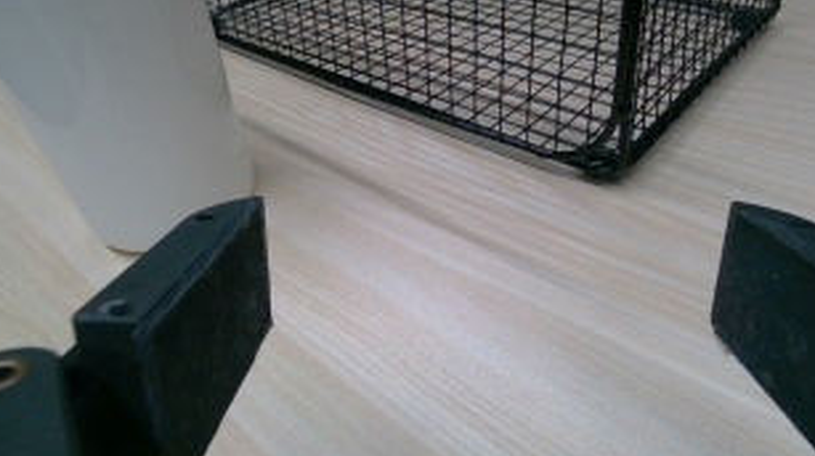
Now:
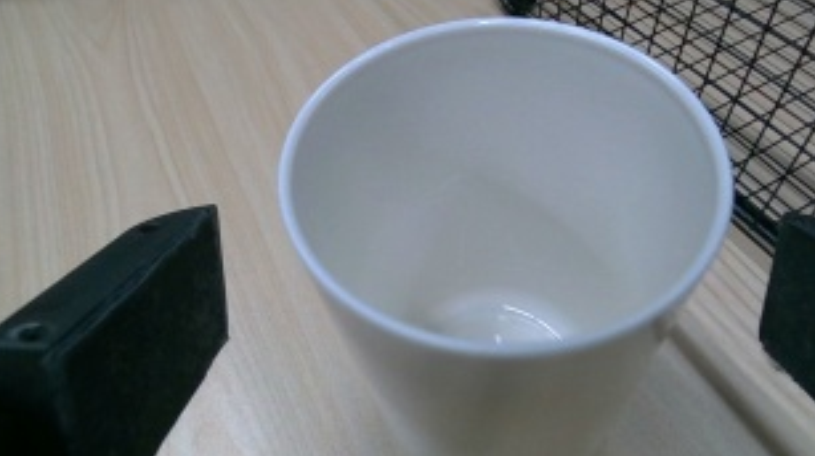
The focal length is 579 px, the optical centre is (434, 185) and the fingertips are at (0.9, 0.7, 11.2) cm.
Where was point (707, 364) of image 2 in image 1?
[331, 161]
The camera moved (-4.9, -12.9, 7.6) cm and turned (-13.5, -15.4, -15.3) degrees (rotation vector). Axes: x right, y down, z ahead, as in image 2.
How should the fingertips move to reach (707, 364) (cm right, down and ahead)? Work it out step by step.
Match in image 1: (331, 161)
Lens distortion: small
Without the rotation = (331, 161) rotated by (13.5, 15.4, 15.3) degrees = (515, 16)
Disparity in y = 16 - 364 = -348 px
Pixels from centre = 16 - 185 = -169 px
Depth = (focal length × move down - pixels from centre × move ahead) / disparity = (579 × (-12.9) - (-169) × 7.6) / (-348) = (-7469.1 - (-1284.4)) / (-348) = -6184.7 / (-348) = 17.8 cm
Right of the camera = (x - centre x) × depth / focal length = (707 - 434) × 17.8 / 579 = 8.4 cm
Down from the camera = (y - centre y) × depth / focal length = (364 - 185) × 17.8 / 579 = 5.5 cm
From the fingertips = (right, down, depth) - fingertips = (8.4, 5.5, 17.8) - (0.9, 0.7, 11.2) = (7.5, 4.8, 6.6) cm
Between the fingers? no
